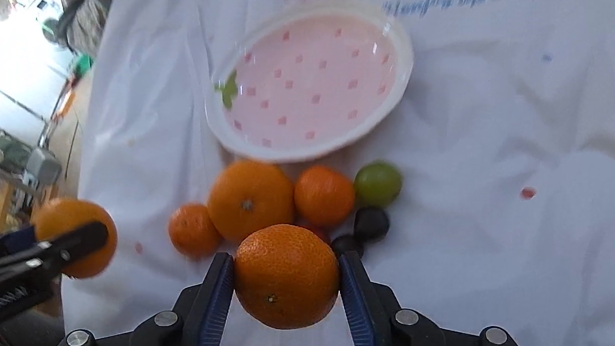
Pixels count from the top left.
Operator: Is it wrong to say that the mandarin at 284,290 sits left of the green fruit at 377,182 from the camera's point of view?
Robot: No
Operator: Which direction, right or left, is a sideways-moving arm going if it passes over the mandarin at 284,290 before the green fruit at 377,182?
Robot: Right
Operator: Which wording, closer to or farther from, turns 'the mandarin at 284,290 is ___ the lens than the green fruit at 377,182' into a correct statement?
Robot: Closer to
